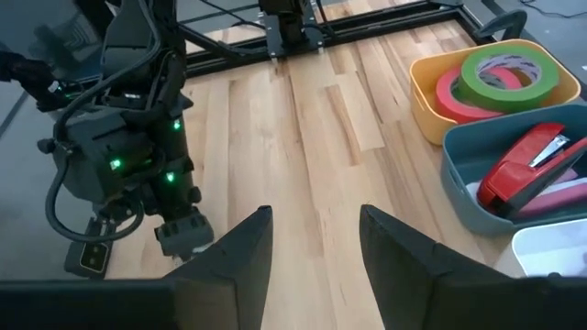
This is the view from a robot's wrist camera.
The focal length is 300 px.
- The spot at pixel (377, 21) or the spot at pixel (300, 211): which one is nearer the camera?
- The spot at pixel (300, 211)
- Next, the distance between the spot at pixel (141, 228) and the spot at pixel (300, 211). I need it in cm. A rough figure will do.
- About 27 cm
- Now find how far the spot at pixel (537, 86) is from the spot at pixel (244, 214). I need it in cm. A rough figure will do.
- About 46 cm
